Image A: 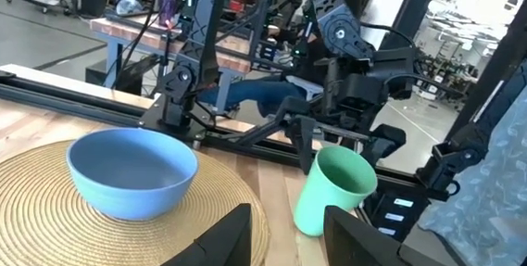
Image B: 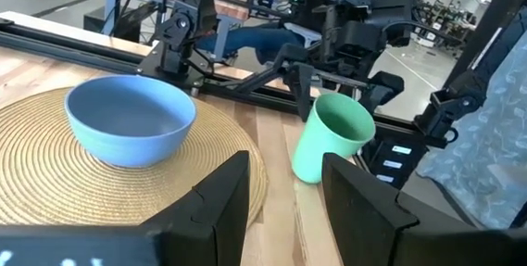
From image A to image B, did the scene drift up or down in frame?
up
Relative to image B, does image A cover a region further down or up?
up
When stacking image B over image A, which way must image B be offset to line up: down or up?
down
